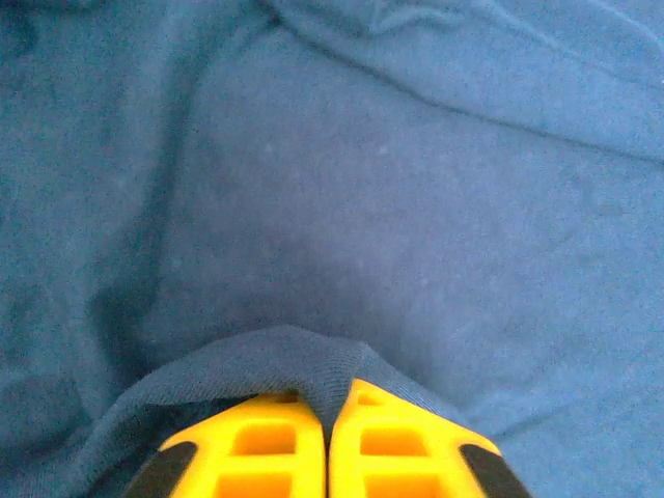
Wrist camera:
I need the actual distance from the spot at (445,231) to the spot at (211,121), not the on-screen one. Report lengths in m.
0.097 metres.
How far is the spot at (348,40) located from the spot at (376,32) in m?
0.012 metres.
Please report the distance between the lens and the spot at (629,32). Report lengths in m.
0.191 metres.
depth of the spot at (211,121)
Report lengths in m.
0.138 metres.
